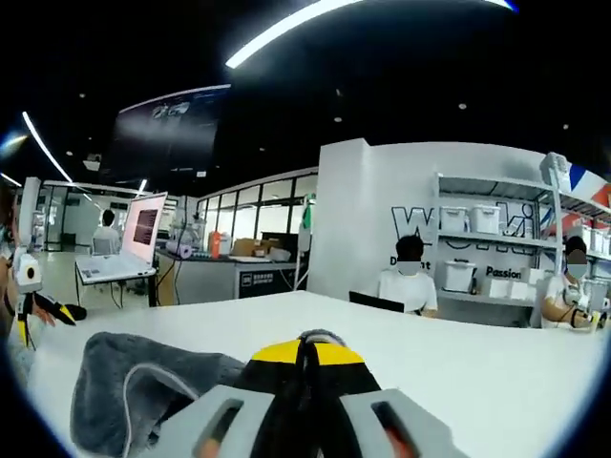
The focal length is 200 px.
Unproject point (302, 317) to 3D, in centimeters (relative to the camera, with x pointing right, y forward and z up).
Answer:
(-1.8, 68.8, -25.9)

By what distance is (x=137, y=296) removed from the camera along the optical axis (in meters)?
2.225

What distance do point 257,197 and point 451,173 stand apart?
13.522 feet

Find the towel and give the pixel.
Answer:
(142, 382)

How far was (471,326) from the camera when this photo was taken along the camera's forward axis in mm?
543

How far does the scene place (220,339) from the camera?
0.444m

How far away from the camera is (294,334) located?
1.768 feet

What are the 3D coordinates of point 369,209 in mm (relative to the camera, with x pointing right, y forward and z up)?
(819, 2511, 464)

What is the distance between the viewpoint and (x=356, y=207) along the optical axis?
2.496 meters

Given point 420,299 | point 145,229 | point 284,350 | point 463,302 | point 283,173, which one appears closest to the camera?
point 284,350

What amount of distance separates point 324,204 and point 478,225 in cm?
199.9

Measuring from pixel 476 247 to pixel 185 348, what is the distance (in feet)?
8.387

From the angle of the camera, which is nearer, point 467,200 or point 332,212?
point 467,200

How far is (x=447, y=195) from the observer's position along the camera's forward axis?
192.3 cm

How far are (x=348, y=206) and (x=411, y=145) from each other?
1.292m

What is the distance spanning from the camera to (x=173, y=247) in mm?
1869

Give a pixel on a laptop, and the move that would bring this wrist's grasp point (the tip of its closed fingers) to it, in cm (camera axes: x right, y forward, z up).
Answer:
(134, 238), offset (-65.0, 41.1, 8.1)

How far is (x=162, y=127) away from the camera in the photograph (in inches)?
18.76

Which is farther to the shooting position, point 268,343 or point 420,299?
point 420,299
